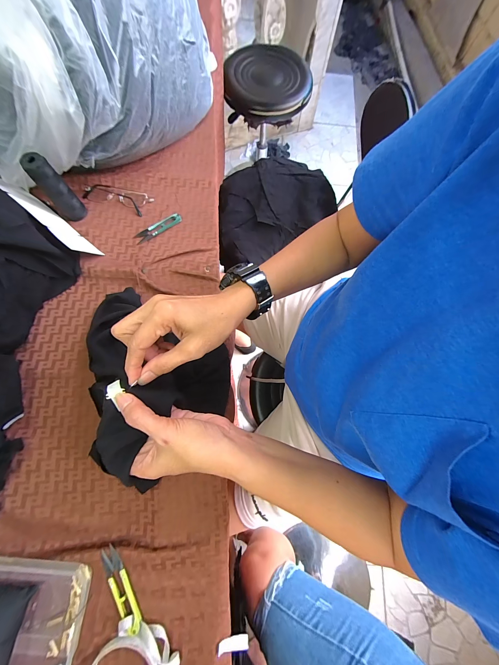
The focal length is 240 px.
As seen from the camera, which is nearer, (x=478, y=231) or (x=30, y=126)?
(x=478, y=231)

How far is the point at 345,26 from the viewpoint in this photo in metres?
1.566

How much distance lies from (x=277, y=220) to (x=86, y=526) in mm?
718

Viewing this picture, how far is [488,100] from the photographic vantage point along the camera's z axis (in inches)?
6.13

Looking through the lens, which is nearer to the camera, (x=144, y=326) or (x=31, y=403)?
(x=144, y=326)

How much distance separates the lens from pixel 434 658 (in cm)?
82.7

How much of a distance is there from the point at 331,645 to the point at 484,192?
27.07 inches

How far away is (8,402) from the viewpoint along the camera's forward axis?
0.357 meters

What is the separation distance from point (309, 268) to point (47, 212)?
49.8cm

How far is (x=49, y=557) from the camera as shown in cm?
33.7

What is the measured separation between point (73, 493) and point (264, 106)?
1.107 meters

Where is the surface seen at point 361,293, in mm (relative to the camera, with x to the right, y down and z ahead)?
(119, -41, 257)

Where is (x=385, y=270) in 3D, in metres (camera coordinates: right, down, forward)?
(0.131, -0.060, 0.234)

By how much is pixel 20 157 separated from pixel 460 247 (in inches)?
23.38

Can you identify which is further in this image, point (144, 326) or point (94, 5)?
point (94, 5)

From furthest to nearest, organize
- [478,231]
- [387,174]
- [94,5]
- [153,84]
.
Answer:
[153,84] → [94,5] → [387,174] → [478,231]

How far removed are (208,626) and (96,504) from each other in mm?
219

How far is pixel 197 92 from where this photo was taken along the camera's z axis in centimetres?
50.5

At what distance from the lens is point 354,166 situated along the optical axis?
133.7 cm

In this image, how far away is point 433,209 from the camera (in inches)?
7.41

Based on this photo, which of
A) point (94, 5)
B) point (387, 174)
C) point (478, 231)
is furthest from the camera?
point (94, 5)

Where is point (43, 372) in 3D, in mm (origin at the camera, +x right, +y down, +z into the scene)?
(-346, 68, 409)

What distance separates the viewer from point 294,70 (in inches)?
33.03
